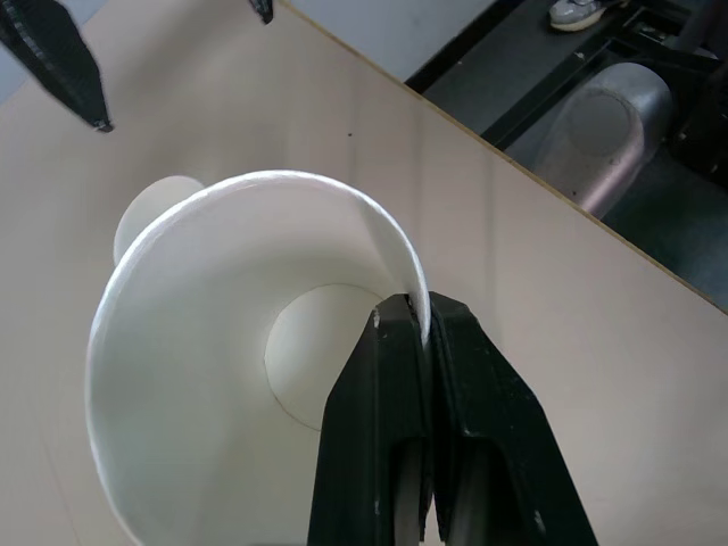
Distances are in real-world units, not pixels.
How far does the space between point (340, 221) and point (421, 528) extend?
58mm

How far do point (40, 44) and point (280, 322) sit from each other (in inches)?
4.44

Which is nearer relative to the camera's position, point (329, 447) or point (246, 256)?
point (329, 447)

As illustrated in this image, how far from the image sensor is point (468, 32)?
1041 mm

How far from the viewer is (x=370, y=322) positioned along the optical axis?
0.253ft

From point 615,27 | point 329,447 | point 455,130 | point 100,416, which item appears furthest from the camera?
point 615,27

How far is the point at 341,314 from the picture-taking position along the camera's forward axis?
0.14m

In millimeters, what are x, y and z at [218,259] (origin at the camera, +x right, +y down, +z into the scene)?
(-34, -3, 105)

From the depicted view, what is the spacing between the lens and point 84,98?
0.14 m

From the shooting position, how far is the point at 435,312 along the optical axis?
7.9 cm

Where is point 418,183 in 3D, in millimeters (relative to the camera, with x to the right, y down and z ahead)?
(36, -62, 307)

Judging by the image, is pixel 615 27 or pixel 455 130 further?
pixel 615 27

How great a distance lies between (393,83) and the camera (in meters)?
0.34

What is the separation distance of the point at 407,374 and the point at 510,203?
240mm

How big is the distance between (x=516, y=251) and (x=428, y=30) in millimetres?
891

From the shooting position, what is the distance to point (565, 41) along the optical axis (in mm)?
1007

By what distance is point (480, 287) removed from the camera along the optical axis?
0.899 feet

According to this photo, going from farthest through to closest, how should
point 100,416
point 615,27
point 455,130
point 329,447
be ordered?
1. point 615,27
2. point 455,130
3. point 100,416
4. point 329,447

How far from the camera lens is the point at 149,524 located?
0.08 metres

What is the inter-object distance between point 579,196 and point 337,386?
459 millimetres

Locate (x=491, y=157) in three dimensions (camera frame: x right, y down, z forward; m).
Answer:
(0.084, -0.077, 0.295)

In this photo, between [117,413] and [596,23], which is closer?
[117,413]

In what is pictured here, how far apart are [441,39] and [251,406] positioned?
42.93 inches
